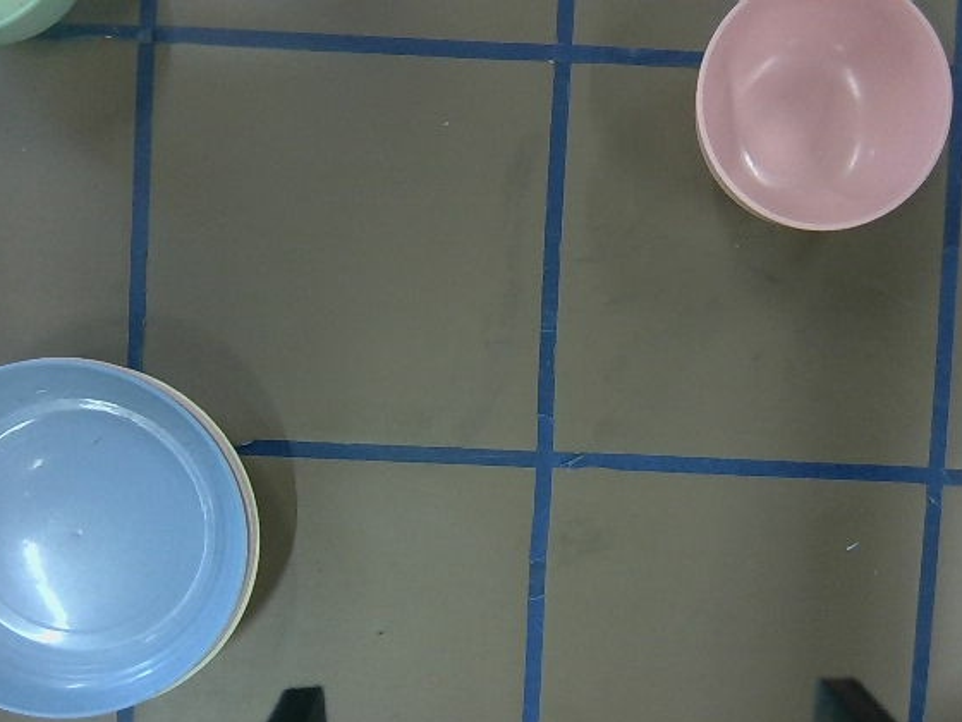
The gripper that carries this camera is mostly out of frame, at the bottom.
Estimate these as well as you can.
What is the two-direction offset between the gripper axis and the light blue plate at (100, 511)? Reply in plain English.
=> To center the light blue plate at (100, 511) on the tool axis, the gripper moves 25.3 cm to the left and 3.5 cm down.
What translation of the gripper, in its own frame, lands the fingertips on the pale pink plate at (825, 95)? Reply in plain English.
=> To get to the pale pink plate at (825, 95): 17.2 cm to the right, 20.7 cm up and 32.8 cm forward.
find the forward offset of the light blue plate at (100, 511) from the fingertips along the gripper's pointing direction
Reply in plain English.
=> I'd say 30.8 cm.
